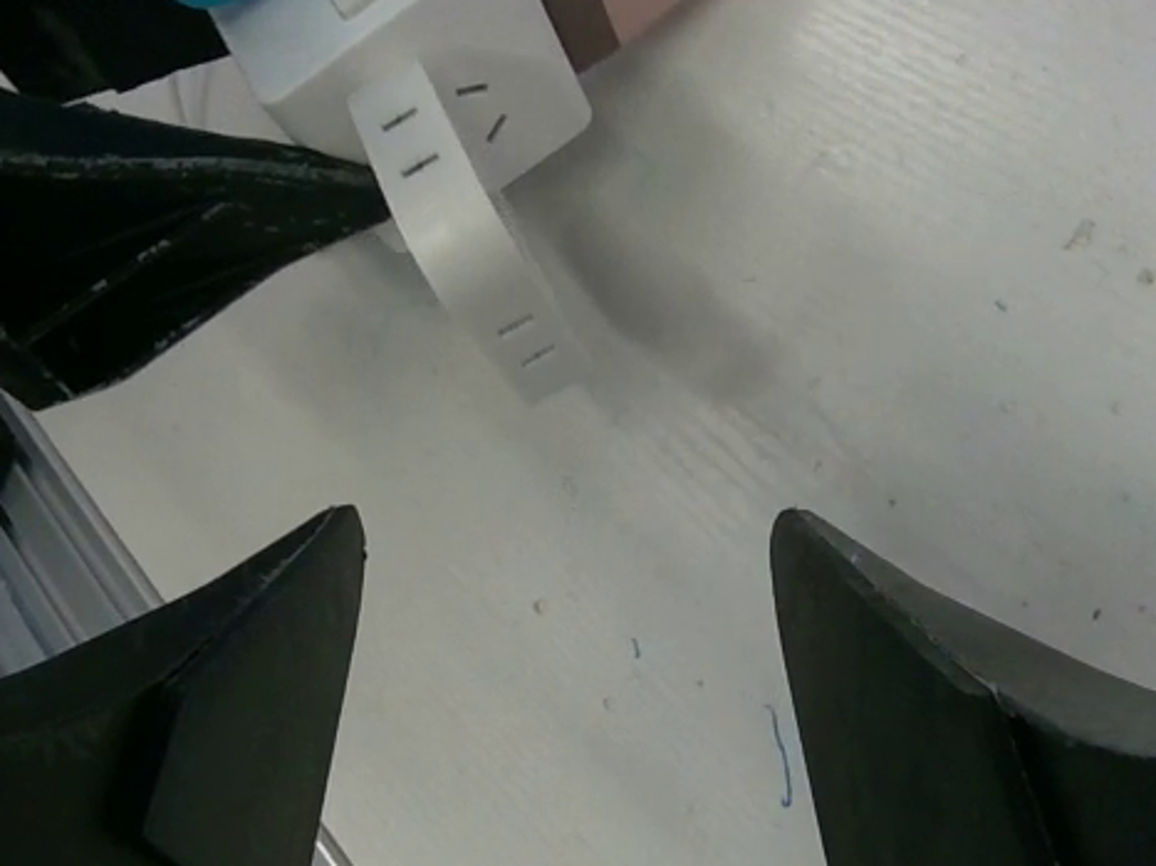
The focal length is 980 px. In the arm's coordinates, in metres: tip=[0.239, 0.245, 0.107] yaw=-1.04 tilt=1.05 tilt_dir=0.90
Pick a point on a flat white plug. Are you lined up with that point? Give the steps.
Flat white plug: pixel (481, 218)
Spot straight below the gripper: (788, 513)
Gap right in the image ≈ -0.019 m
Gap up in the image ≈ 0.053 m
Image right, in the arm's axes = (cos(yaw), sin(yaw)) = (cos(-1.04), sin(-1.04)) = (0.506, -0.862)
Image up, in the arm's axes = (-sin(yaw), cos(yaw)) = (0.862, 0.506)
Move = gap right * image right + gap up * image up = -0.019 * (0.506, -0.862) + 0.053 * (0.862, 0.506) = (0.036, 0.043) m
Target = tip + move = (0.239, 0.245) + (0.036, 0.043) = (0.275, 0.288) m
Distance to move = sqrt(0.036^2 + 0.043^2) = 0.056 m
Lined up (within 0.02 m)? 0.056 >= 0.02, so no
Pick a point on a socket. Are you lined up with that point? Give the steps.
Socket: pixel (397, 18)
Spot straight below the gripper: (788, 513)
Gap right in the image ≈ -0.043 m
Gap up in the image ≈ 0.096 m
Image right, in the arm's axes = (cos(yaw), sin(yaw)) = (cos(-1.04), sin(-1.04)) = (0.506, -0.862)
Image up, in the arm's axes = (-sin(yaw), cos(yaw)) = (0.862, 0.506)
Move = gap right * image right + gap up * image up = -0.043 * (0.506, -0.862) + 0.096 * (0.862, 0.506) = (0.061, 0.086) m
Target = tip + move = (0.239, 0.245) + (0.061, 0.086) = (0.300, 0.331) m
Distance to move = sqrt(0.061^2 + 0.086^2) = 0.105 m
Lined up (within 0.02 m)? 0.105 >= 0.02, so no
